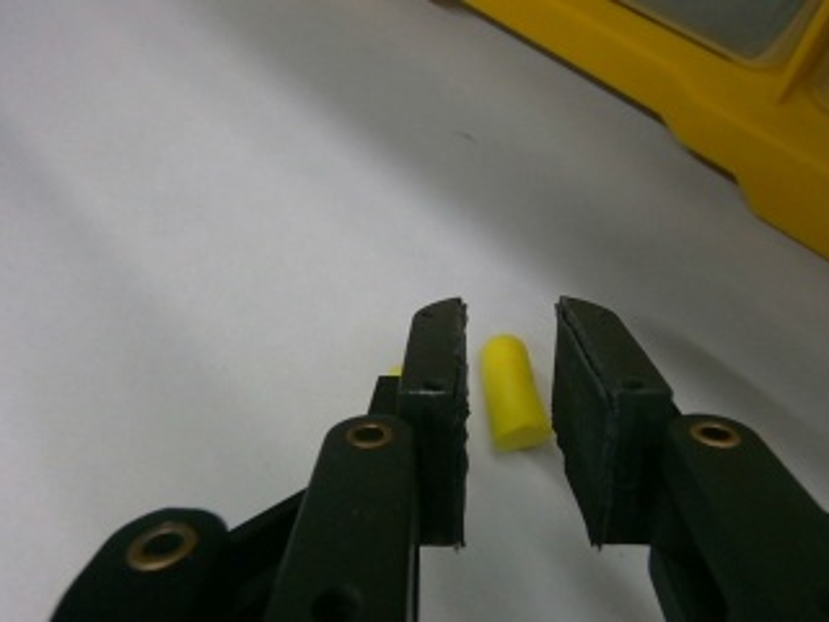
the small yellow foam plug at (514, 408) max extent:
2.4 cm
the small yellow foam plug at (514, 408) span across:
1.1 cm
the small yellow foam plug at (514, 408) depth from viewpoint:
10.8 cm
